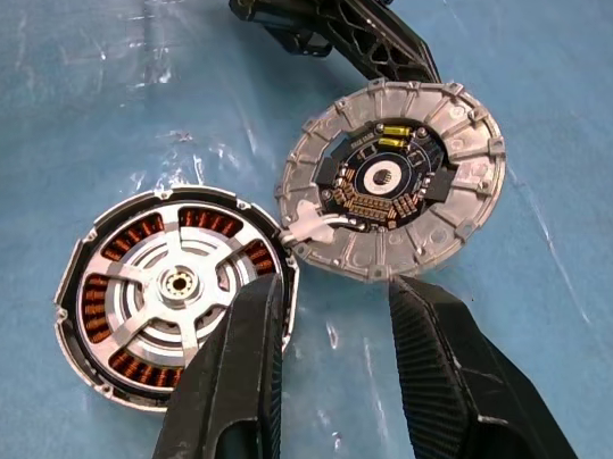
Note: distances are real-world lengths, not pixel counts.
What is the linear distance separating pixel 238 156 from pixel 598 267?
20.3cm

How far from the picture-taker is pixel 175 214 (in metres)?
0.181

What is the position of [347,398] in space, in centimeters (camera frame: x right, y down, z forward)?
(1.8, 7.3, 19.2)

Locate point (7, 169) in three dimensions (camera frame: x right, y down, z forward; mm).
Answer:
(-161, -32, 234)

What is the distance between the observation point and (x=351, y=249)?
0.177 m

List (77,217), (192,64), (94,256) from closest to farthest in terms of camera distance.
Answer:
(94,256)
(77,217)
(192,64)

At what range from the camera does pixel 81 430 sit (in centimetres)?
17.5

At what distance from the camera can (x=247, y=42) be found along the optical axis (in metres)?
0.303

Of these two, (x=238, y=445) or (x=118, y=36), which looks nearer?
(x=238, y=445)

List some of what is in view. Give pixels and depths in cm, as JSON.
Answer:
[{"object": "motor housing", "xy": [177, 298], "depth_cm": 16.7}, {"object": "lid", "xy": [390, 178], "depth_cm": 18.2}]

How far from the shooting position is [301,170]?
0.634ft

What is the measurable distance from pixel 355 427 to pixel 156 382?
8.6 cm

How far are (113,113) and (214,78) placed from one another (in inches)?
2.58

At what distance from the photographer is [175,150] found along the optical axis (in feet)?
0.827

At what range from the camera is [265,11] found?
0.219m

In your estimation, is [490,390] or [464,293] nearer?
[490,390]

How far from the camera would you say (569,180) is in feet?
0.895

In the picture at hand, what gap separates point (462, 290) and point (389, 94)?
0.104 meters
